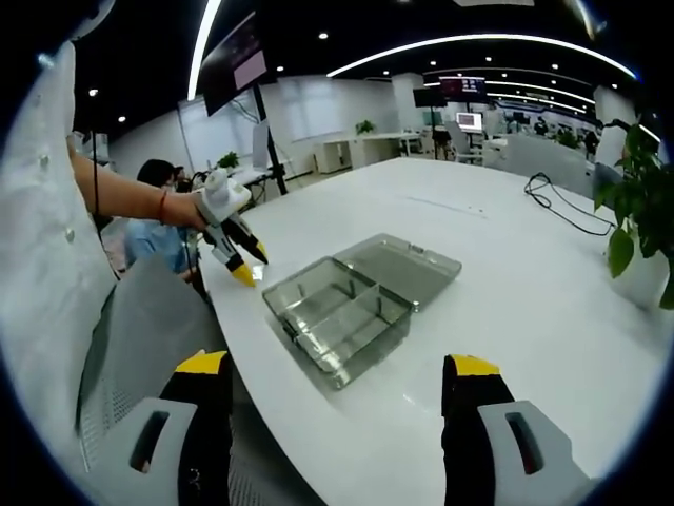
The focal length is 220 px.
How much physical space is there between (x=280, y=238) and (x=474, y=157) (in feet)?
6.519

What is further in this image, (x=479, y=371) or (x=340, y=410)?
(x=340, y=410)

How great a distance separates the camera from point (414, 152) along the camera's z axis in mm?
3828

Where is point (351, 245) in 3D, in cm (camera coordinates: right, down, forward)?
(2.7, -2.5, 44.2)

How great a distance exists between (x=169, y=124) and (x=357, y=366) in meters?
5.600

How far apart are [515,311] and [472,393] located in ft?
0.676

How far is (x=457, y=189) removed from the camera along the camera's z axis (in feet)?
2.046

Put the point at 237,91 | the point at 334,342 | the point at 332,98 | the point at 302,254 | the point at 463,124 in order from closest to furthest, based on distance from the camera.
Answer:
the point at 334,342
the point at 302,254
the point at 237,91
the point at 463,124
the point at 332,98

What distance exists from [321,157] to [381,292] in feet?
16.385

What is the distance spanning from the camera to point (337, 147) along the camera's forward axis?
4586 mm

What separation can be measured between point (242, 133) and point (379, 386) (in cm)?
527.6

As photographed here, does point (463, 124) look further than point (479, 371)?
Yes

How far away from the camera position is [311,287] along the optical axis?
1.081 feet

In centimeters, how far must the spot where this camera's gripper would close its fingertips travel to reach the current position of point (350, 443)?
10.7

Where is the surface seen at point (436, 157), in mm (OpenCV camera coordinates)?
(1796, -1823, 3482)

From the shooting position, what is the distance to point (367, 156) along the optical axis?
376.6cm

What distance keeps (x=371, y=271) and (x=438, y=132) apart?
4373mm

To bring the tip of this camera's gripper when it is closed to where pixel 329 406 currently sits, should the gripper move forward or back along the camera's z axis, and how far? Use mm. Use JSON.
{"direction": "forward", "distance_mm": 60}

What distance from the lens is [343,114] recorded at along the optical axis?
4880mm

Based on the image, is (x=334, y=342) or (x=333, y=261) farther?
(x=333, y=261)

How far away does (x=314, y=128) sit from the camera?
4707 millimetres

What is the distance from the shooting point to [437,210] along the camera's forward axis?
51.1cm

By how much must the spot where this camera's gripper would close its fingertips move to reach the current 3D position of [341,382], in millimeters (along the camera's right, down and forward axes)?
(0, 62, 73)

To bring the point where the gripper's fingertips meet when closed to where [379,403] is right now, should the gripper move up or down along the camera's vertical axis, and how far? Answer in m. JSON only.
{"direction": "down", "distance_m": 0.079}

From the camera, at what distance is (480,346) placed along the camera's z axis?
200mm

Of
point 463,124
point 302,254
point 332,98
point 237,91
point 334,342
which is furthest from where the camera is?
point 332,98

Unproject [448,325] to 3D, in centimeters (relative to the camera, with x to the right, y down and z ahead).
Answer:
(13.4, 8.2, 23.9)
